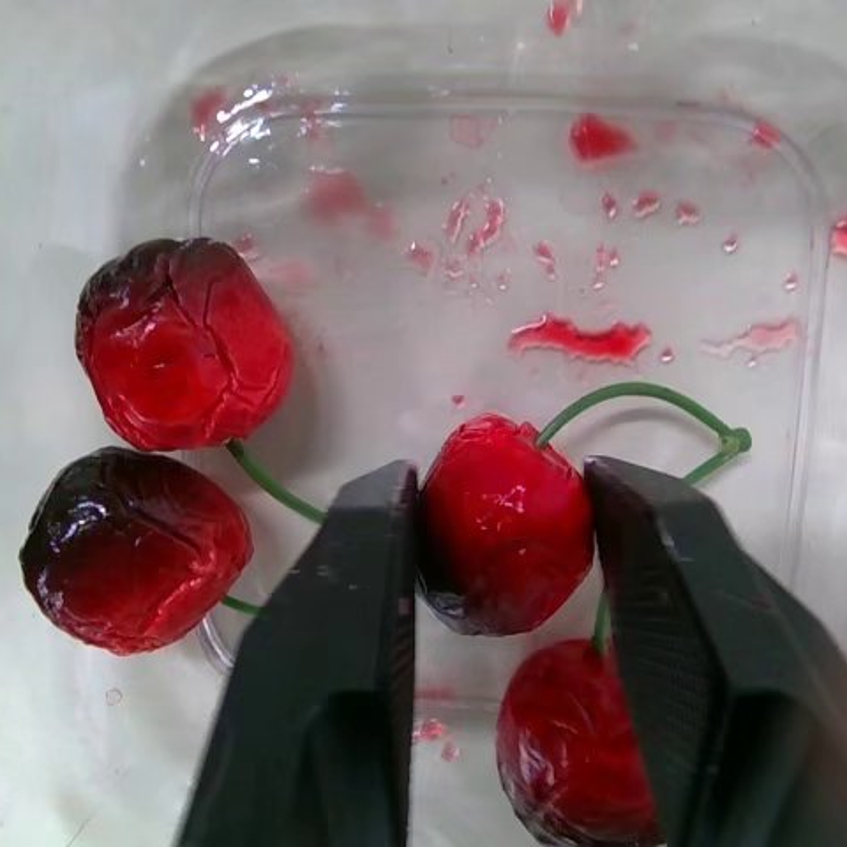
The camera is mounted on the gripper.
How broad is the dark cherry seen at (133, 551)?
~3.1 cm
How broad is the bright red cherry seen at (182, 341)?
~2.9 cm
How broad is the single cherry seen at (505, 540)?
~2.2 cm
